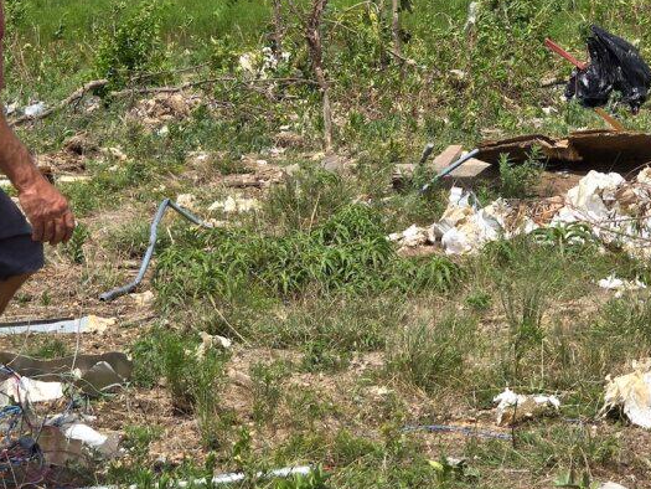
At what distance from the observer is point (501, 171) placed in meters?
7.59

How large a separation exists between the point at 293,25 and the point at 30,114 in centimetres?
201

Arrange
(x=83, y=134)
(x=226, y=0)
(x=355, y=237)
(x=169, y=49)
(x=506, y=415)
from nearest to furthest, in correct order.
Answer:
1. (x=506, y=415)
2. (x=355, y=237)
3. (x=83, y=134)
4. (x=169, y=49)
5. (x=226, y=0)

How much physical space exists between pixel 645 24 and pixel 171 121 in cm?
474

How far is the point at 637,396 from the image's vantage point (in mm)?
4594

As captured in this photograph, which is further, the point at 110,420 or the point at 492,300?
the point at 492,300

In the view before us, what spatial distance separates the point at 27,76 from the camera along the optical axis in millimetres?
12020

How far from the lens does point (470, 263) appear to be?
6.36 metres

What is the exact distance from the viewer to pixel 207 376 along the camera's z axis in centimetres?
486

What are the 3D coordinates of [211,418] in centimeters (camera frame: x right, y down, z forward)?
(-35, 54, 463)

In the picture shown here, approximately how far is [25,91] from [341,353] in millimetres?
6552

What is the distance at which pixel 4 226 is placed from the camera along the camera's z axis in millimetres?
4003

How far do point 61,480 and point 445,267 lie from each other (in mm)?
2381

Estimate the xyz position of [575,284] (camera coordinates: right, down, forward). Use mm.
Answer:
(1017, 163, 6014)

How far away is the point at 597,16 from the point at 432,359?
31.0ft

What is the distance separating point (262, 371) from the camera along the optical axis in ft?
16.5

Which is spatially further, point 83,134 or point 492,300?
point 83,134

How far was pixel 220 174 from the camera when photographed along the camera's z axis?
8830 mm

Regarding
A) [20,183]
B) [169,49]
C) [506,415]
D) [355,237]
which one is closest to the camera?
[20,183]

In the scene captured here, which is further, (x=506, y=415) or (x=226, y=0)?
(x=226, y=0)

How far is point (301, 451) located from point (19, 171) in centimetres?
121

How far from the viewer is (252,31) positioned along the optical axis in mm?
14196

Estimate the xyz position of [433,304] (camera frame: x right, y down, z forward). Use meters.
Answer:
(0.43, 0.24, 5.91)
